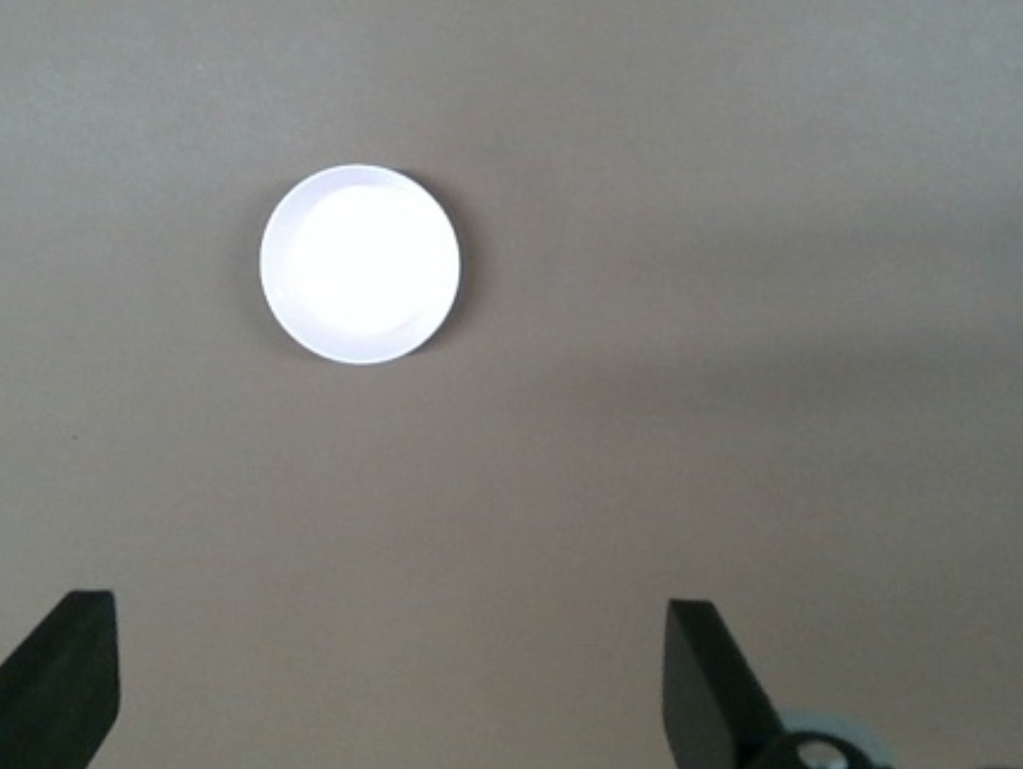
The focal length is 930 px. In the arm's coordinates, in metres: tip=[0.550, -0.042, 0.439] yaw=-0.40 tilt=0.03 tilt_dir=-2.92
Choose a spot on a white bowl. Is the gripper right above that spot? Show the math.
White bowl: at (361, 253)
Going straight down, the gripper lands at: (452, 326)
Offset right in the image ≈ -0.056 m
Offset up in the image ≈ 0.048 m
Image right, in the arm's axes = (cos(yaw), sin(yaw)) = (cos(-0.40), sin(-0.40)) = (0.921, -0.389)
Image up, in the arm's axes = (-sin(yaw), cos(yaw)) = (0.389, 0.921)
Move = offset right · image right + offset up · image up = -0.056 · (0.921, -0.389) + 0.048 · (0.389, 0.921) = (-0.033, 0.066) m
New position = tip + move = (0.550, -0.042) + (-0.033, 0.066) = (0.517, 0.024) m
Length of the move = √((-0.033)² + 0.066²) = 0.074 m
Lined up (within 0.02 m)? 0.074 ≥ 0.02, so no
